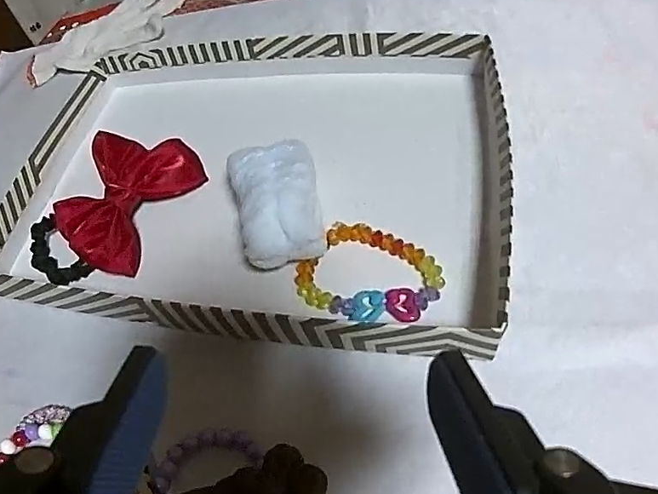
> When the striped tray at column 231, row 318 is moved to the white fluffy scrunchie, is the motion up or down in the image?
Up.
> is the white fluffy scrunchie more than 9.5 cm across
Nope.
